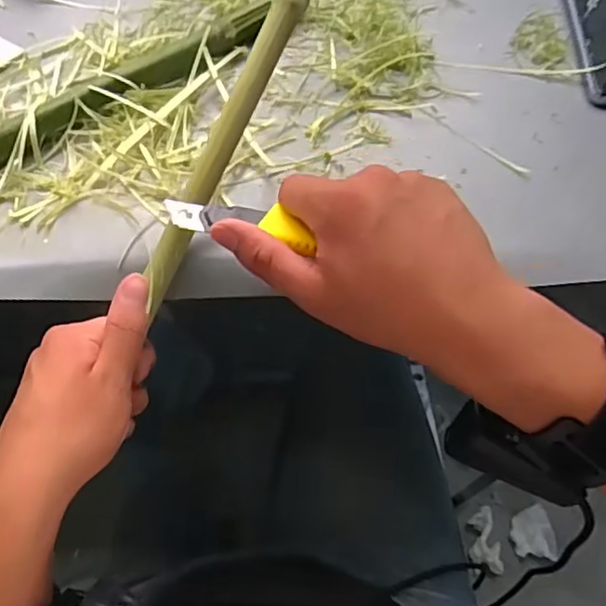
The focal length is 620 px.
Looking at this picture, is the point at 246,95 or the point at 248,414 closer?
the point at 246,95

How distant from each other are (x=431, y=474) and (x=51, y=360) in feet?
1.378

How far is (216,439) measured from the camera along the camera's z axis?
46.78 inches

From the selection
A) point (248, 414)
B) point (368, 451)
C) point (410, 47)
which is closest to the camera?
point (410, 47)

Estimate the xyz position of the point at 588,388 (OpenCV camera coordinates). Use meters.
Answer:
(0.122, 0.038, 0.288)

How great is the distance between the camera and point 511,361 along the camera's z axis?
29.1 cm

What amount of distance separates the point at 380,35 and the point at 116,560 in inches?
19.08

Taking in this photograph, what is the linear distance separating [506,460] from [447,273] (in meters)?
0.110

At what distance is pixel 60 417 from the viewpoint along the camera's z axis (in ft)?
0.968

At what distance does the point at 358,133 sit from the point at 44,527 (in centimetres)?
33.0

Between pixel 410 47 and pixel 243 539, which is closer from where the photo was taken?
pixel 410 47

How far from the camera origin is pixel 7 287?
351 mm

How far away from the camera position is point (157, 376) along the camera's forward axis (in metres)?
0.803

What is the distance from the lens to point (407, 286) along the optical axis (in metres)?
0.300

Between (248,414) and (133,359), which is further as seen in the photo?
(248,414)

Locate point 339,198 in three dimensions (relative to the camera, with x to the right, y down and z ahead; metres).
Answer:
(0.016, -0.049, 0.308)

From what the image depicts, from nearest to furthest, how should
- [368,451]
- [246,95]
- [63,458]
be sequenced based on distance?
1. [63,458]
2. [246,95]
3. [368,451]

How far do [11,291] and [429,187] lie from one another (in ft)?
0.791

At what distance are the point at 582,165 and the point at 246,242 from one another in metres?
0.260

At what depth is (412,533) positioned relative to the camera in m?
0.590

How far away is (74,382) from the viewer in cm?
30.7

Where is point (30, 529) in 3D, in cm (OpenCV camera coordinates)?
(-13.1, 10.9, 27.6)

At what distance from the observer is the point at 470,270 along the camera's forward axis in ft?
0.989
